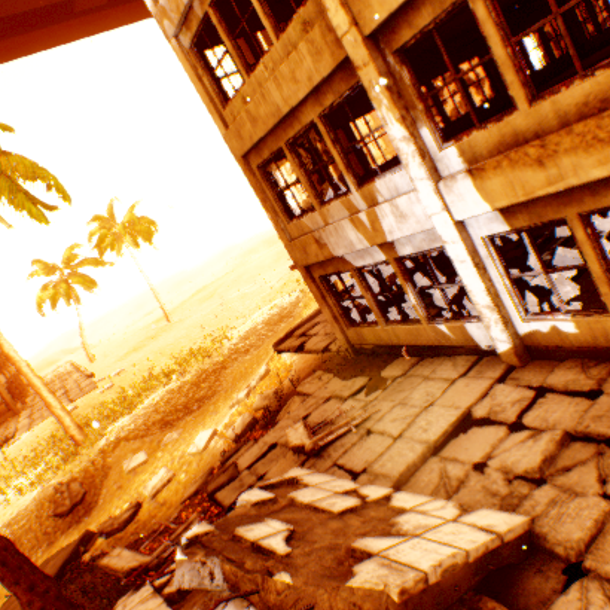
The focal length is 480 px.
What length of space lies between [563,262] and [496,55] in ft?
18.8

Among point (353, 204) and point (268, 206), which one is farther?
point (268, 206)

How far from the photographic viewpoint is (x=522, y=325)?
7761mm

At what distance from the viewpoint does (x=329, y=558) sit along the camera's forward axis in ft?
14.5

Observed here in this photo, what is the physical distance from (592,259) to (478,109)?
427 inches

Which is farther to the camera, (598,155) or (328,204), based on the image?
(328,204)

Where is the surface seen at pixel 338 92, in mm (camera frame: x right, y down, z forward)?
(553, -3571, 7970)

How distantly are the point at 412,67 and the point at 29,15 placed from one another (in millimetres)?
17954

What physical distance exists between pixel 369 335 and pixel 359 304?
191 inches

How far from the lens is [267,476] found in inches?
361

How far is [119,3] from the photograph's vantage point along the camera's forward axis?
22787mm

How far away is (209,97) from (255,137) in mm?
1737

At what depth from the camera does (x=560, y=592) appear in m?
4.44

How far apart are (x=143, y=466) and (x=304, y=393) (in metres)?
7.54

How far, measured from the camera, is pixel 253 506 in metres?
6.03

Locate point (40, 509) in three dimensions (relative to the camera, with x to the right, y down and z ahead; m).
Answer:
(-8.61, 6.64, 15.35)

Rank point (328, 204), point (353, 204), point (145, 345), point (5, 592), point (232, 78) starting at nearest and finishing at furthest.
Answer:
point (353, 204)
point (328, 204)
point (5, 592)
point (145, 345)
point (232, 78)

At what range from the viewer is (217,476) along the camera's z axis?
1032cm

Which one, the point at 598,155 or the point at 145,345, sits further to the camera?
the point at 145,345

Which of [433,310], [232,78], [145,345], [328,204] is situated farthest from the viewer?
[232,78]

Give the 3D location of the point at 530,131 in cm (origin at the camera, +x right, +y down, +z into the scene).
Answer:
(279, -216, 597)

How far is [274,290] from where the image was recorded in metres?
29.2

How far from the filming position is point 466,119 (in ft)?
49.3
